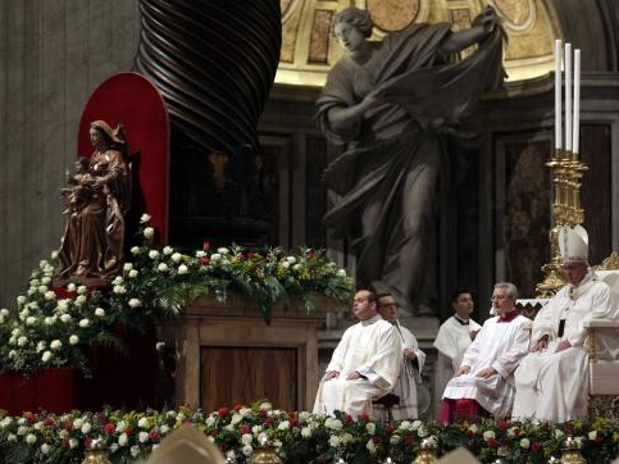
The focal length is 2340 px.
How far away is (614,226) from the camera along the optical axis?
67.6 ft

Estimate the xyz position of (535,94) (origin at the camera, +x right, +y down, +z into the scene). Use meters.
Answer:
(2.02, -1.23, 20.86)

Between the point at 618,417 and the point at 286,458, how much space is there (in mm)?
3879

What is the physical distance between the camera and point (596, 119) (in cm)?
2061

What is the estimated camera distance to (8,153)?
66.3ft

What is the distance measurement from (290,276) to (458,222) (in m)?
9.09

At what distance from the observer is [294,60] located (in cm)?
2166

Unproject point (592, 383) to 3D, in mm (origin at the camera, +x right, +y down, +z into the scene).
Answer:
(1662, 891, 13685)

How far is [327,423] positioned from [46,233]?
369 inches

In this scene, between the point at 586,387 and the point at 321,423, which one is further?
the point at 586,387

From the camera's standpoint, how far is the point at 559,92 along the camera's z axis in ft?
48.5

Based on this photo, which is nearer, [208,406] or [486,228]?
[208,406]

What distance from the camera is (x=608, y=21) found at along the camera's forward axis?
67.4 feet

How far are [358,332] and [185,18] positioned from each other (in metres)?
2.99

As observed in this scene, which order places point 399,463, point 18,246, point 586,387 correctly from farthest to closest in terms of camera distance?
point 18,246 > point 586,387 > point 399,463

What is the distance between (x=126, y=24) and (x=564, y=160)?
638cm

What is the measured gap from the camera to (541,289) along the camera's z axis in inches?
623

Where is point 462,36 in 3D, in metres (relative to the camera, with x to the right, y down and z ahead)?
(1.36, -1.74, 20.78)

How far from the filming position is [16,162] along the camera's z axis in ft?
66.4

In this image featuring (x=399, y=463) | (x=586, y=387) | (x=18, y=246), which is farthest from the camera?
(x=18, y=246)

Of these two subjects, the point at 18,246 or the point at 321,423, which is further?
the point at 18,246

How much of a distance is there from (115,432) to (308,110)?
10.5 metres

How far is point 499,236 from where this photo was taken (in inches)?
834
